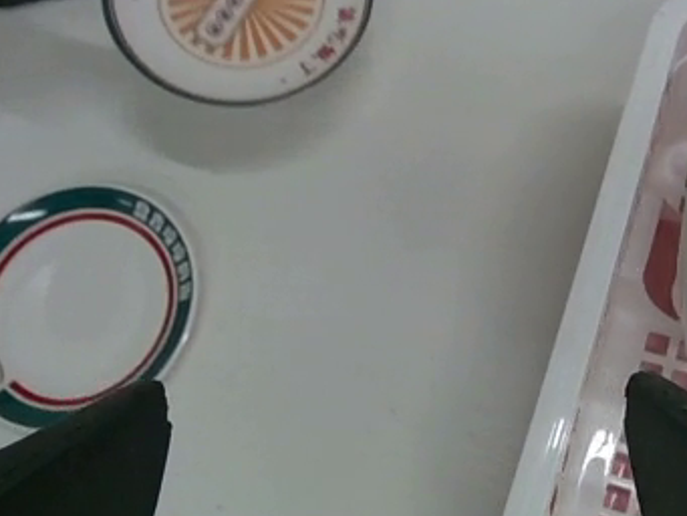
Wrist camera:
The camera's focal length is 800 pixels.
the depth at pixel (246, 303)?
Answer: ~21.9 inches
Need the camera-distance difference: pixel (121, 367) minus pixel (599, 222).
Answer: ~6.8 inches
For this photo, is pixel (301, 61) or pixel (353, 73) closer to the camera?
Answer: pixel (301, 61)
What's the depth to pixel (442, 55)?
Answer: ~23.9 inches
